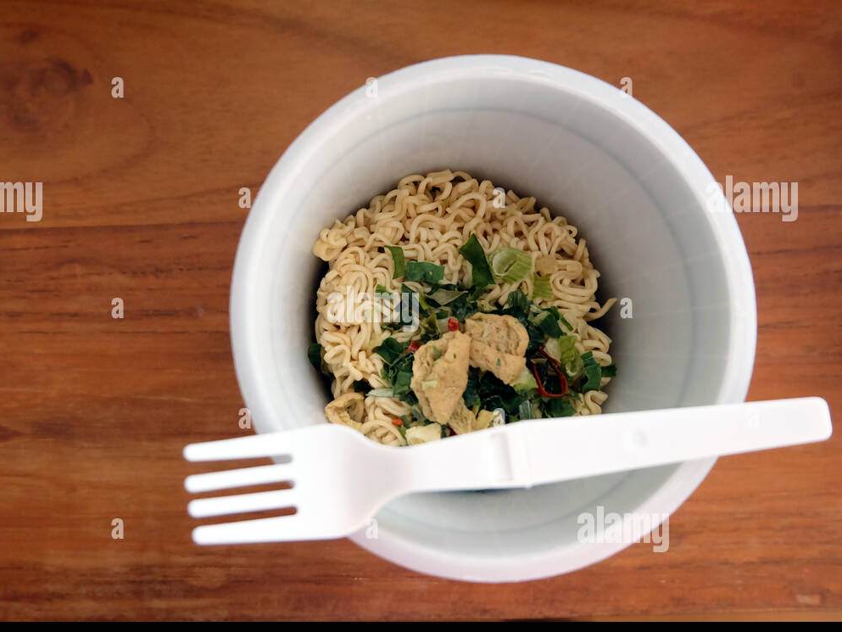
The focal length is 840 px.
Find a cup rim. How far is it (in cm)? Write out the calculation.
Pixel: (644, 129)
Edges: (393, 72), (627, 544)
Size in the image = √((627 - 393)² + (544 - 72)²) = 527 px
True size ≈ 10.3 cm
Distance from the camera = focal length × true size / size in the image = 840 × 10.3 / 527 = 16.4 cm
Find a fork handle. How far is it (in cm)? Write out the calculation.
Pixel: (620, 444)
Edges: (412, 477), (828, 414)
Size in the image = √((828 - 412)² + (477 - 414)²) = 421 px
True size ≈ 7.6 cm
Distance from the camera = focal length × true size / size in the image = 840 × 7.6 / 421 = 15.2 cm
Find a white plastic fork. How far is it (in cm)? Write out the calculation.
Pixel: (471, 463)
Edges: (188, 490), (828, 415)
Size in the image = √((828 - 188)² + (490 - 415)²) = 644 px
True size ≈ 11.7 cm
Distance from the camera = focal length × true size / size in the image = 840 × 11.7 / 644 = 15.3 cm
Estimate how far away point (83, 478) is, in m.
0.217
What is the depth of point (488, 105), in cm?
17.7
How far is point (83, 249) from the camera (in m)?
0.219
